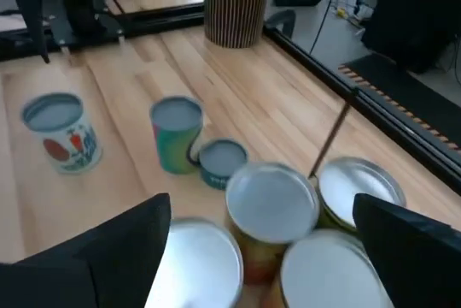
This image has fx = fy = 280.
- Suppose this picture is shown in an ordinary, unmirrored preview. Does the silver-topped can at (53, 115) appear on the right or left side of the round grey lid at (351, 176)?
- left
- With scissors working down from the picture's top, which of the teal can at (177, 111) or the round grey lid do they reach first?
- the teal can
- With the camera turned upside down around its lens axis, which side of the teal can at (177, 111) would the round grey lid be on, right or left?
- left
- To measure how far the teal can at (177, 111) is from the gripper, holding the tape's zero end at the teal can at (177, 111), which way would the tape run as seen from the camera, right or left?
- right
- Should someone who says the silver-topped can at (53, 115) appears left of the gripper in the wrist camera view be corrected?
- no
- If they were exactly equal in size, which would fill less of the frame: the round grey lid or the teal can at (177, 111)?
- the teal can
